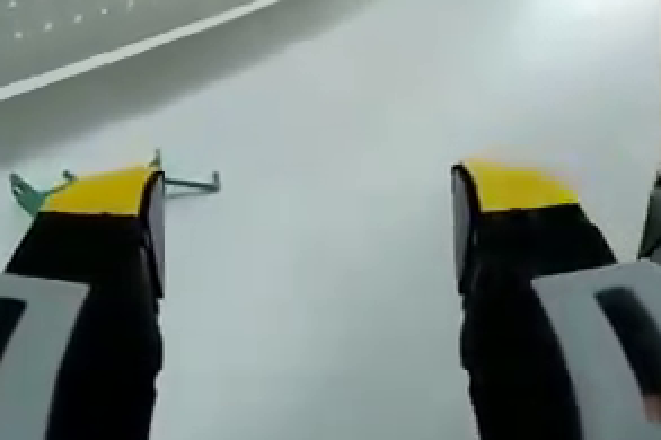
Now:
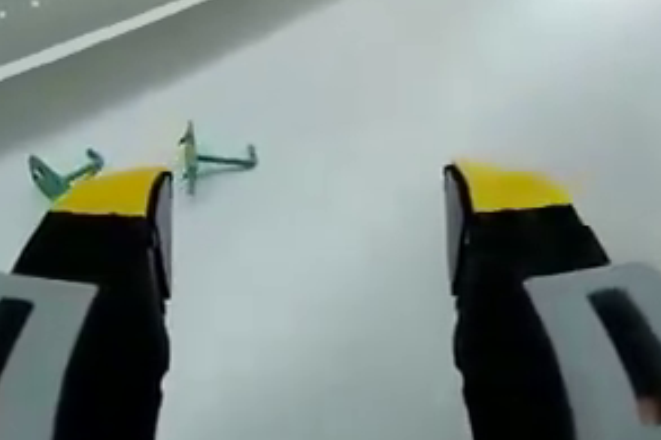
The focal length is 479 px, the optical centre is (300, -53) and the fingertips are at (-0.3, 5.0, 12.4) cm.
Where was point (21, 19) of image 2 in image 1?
[6, 48]
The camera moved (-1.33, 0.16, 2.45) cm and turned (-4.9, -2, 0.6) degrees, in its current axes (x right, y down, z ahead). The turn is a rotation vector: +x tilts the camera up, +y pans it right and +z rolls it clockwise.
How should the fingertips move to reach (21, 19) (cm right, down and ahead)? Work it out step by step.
Same point in image 1: (6, 48)
Lens distortion: too large to triangulate
Depth: about 29.3 cm
Right of the camera: about -19.6 cm
Down from the camera: about 5.0 cm
From the fingertips = (right, down, depth) - fingertips = (-19.6, 5.0, 29.3) - (-0.3, 5.0, 12.4) = (-19.3, 0.0, 16.9) cm
Would the fingertips close on that exact spot? no
